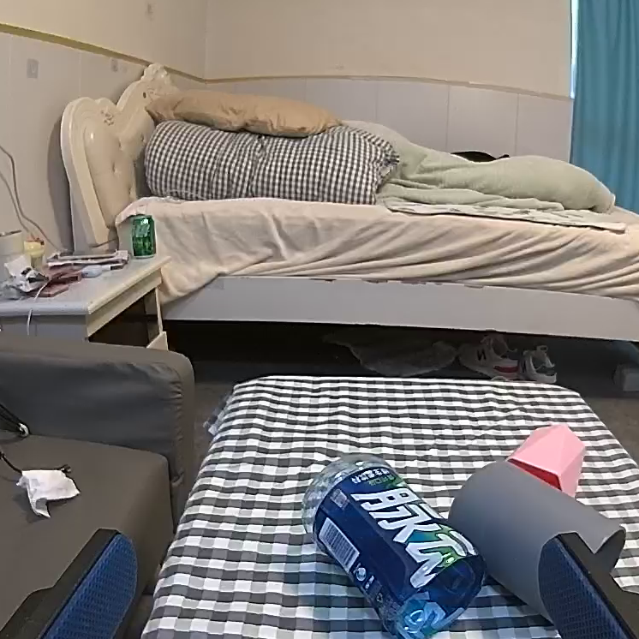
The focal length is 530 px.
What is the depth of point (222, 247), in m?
1.49
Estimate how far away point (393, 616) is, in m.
0.26
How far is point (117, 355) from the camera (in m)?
0.83
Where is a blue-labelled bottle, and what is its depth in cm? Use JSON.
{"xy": [395, 545], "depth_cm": 26.9}
